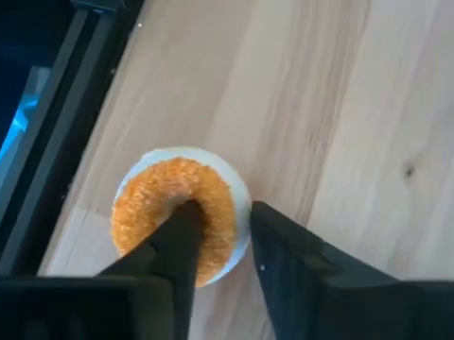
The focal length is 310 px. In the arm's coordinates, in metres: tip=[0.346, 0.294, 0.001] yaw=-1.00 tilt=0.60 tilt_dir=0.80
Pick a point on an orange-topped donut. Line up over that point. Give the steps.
Orange-topped donut: at (144, 200)
Going straight down, the gripper lands at: (228, 222)
Offset right in the image ~ -0.026 m
Offset up in the image ~ 0.006 m
Image right, in the arm's axes = (cos(yaw), sin(yaw)) = (cos(-1.00), sin(-1.00)) = (0.540, -0.841)
Image up, in the arm's axes = (-sin(yaw), cos(yaw)) = (0.841, 0.540)
Move = offset right * image right + offset up * image up = -0.026 * (0.540, -0.841) + 0.006 * (0.841, 0.540) = (-0.009, 0.025) m
New position = tip + move = (0.346, 0.294) + (-0.009, 0.025) = (0.337, 0.319) m
Length of the move = sqrt((-0.009)**2 + 0.025**2) = 0.027 m
Already lined up (within 0.02 m)? 0.027 >= 0.02, so no
